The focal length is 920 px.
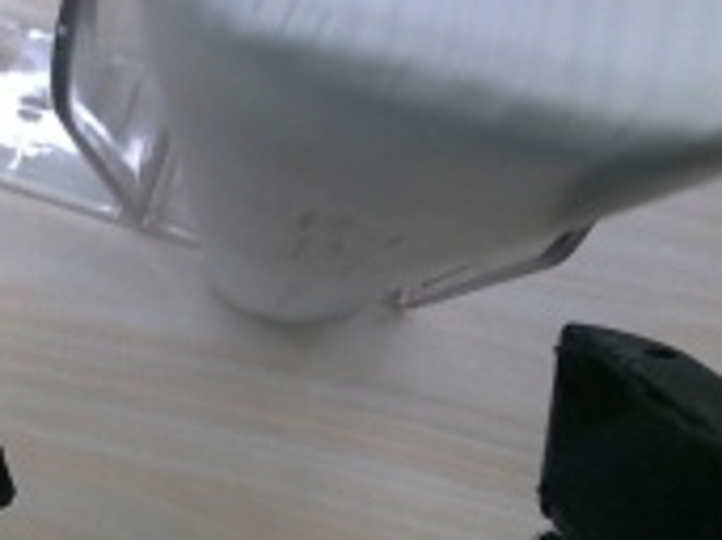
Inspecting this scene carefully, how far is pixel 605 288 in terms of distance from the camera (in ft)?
0.883

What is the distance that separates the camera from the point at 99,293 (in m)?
0.257

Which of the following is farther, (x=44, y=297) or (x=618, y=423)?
(x=44, y=297)

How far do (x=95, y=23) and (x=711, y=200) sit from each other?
18.7cm

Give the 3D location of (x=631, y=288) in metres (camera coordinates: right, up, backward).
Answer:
(0.072, -0.006, -0.270)

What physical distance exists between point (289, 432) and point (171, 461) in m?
0.035

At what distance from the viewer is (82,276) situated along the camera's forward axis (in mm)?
257

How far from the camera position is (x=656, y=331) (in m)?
0.269

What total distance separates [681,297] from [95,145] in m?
0.172

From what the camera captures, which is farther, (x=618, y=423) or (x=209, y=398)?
(x=209, y=398)

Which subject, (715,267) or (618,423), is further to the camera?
(715,267)

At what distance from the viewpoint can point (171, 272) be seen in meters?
0.259

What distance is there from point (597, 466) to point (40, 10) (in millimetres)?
226

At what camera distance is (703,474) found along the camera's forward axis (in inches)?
3.21

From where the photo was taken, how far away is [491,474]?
0.262 m

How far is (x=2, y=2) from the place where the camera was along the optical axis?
0.860 feet

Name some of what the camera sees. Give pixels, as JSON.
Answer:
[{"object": "book", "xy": [475, 56]}]

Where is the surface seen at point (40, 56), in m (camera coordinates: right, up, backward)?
(-0.094, 0.063, -0.262)
